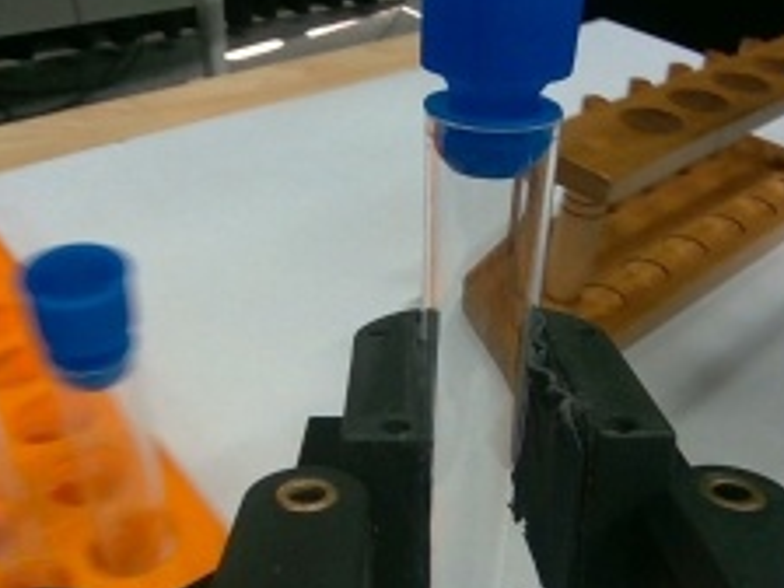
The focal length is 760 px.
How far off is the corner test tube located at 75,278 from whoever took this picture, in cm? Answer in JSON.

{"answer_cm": 11.5}

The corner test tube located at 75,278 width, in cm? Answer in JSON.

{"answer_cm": 1.4}

